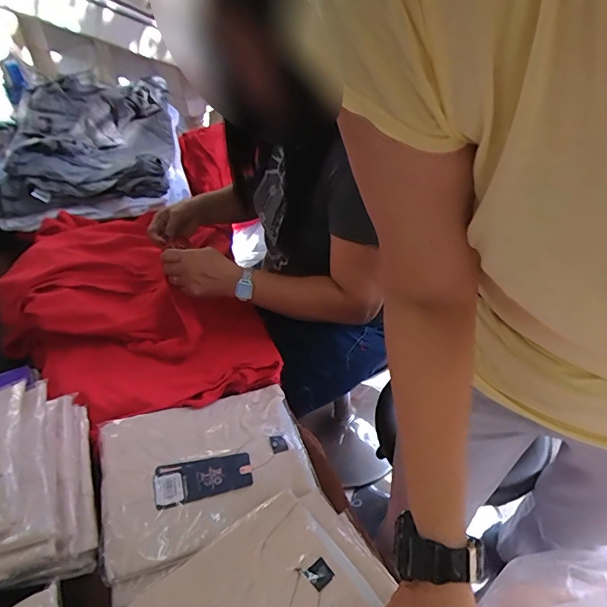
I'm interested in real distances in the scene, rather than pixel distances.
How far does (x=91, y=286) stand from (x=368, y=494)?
0.89 metres

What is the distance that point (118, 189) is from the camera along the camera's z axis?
0.98m

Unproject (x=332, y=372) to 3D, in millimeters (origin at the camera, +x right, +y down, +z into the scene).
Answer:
(58, 135, 874)

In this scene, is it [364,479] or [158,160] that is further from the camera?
[364,479]

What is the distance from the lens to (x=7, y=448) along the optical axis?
470 millimetres

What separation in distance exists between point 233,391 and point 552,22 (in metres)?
0.59

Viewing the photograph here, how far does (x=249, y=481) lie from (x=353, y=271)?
0.34 meters

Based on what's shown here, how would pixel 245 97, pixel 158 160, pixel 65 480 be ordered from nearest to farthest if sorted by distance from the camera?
pixel 65 480, pixel 245 97, pixel 158 160

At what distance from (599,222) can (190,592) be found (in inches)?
20.05

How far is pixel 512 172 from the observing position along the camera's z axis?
0.23 meters

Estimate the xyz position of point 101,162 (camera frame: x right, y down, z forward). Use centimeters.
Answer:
(-47.8, -33.2, 105.8)

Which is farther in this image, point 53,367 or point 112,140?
point 112,140

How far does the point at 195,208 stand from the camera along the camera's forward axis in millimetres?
848

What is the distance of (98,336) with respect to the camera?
72.7 centimetres

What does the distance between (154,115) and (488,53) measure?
124.8 cm

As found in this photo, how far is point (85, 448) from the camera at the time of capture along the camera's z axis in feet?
1.98

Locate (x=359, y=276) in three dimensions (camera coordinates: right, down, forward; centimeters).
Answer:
(8.6, -4.1, 69.8)

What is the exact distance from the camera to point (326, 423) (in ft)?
4.34

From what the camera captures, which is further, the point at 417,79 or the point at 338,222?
the point at 338,222

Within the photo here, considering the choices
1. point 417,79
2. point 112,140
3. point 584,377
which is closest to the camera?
point 417,79

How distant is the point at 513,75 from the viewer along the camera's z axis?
0.20 meters

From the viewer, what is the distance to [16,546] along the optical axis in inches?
17.01

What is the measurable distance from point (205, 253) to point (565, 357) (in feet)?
1.79
